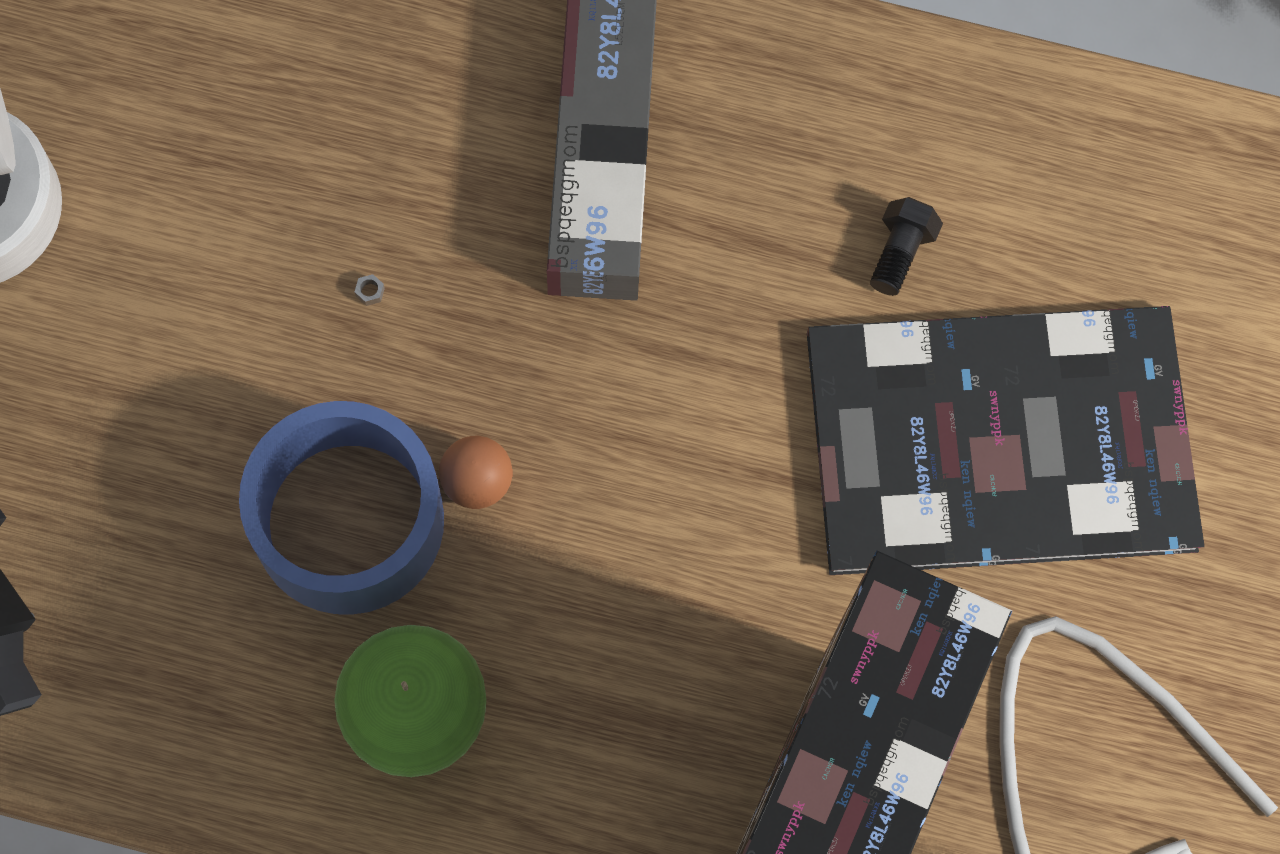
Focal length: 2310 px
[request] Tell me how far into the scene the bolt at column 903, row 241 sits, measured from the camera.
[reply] 1137 mm
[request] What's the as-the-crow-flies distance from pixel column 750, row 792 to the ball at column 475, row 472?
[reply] 197 mm
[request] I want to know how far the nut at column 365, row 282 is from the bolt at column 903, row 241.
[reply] 267 mm
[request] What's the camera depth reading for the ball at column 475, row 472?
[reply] 1084 mm
